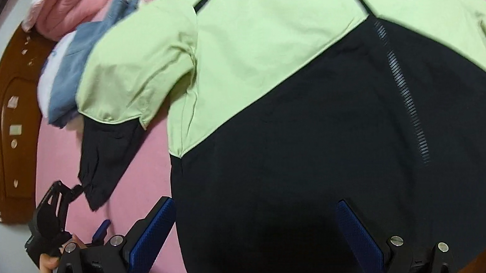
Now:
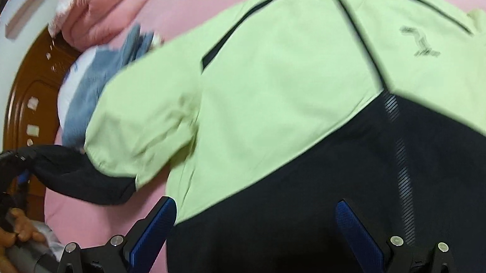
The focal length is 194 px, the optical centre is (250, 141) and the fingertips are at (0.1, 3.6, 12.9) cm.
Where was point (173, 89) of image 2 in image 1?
[167, 31]
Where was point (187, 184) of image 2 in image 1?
[190, 112]
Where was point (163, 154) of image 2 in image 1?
[164, 85]
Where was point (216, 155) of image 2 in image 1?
[219, 79]
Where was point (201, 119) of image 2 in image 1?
[198, 53]
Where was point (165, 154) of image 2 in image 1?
[166, 85]
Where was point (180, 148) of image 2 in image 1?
[182, 77]
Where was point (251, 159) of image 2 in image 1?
[256, 75]
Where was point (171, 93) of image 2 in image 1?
[165, 35]
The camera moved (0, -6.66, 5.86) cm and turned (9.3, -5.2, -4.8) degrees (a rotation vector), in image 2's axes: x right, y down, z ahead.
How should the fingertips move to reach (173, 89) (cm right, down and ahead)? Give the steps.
Match in image 1: (167, 31)
Lens distortion: too large to triangulate
Depth ~ 31.4 cm
Right of the camera ~ -13.5 cm
Down from the camera ~ -9.3 cm
From the fingertips = (right, down, depth) - fingertips = (-13.5, -9.3, 31.4) - (0.1, 3.6, 12.9) = (-13.6, -12.9, 18.5) cm
Between the fingers? no
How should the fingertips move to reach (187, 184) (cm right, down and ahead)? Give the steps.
Match in image 1: (190, 112)
Lens distortion: too large to triangulate
Depth ~ 29.7 cm
Right of the camera ~ -10.2 cm
Down from the camera ~ 6.9 cm
From the fingertips = (right, down, depth) - fingertips = (-10.2, 6.9, 29.7) - (0.1, 3.6, 12.9) = (-10.3, 3.3, 16.8) cm
Between the fingers? no
